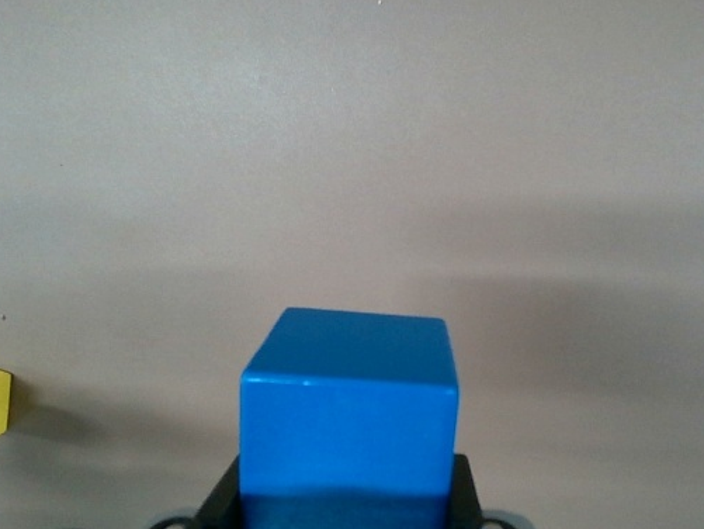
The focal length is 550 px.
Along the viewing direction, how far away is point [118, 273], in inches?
~15 in
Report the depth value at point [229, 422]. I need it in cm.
~39 cm
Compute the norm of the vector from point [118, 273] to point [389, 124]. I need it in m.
~0.21 m
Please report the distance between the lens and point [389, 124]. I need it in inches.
~13 in
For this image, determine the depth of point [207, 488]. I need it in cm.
~40 cm
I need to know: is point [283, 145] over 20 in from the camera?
Nope
